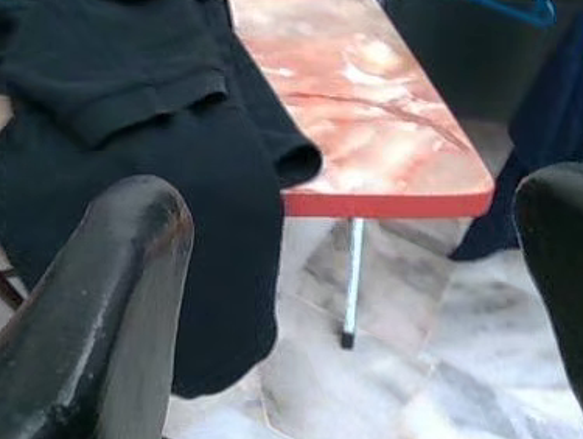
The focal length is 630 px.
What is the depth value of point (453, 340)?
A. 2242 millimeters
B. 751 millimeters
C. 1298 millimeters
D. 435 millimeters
C
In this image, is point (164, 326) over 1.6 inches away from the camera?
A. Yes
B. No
A
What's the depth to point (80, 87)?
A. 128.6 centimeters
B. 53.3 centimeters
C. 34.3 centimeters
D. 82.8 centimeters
C
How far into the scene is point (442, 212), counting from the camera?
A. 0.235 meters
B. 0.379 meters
B
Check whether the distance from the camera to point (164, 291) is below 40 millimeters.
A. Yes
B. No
B
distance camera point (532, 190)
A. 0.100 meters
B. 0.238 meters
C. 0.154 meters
A
